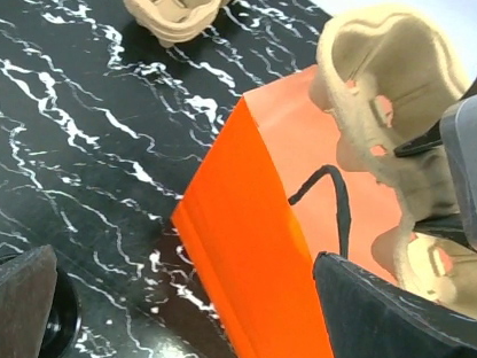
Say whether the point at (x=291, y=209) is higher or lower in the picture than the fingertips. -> Higher.
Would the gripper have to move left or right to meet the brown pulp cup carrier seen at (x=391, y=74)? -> Right.
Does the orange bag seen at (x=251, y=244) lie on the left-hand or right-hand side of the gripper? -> Right.
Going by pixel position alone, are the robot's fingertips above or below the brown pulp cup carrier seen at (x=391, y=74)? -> Below.
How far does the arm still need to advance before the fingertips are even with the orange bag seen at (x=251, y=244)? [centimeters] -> About 10.5 centimeters.
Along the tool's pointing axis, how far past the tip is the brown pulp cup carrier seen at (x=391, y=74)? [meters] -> About 0.165 meters.
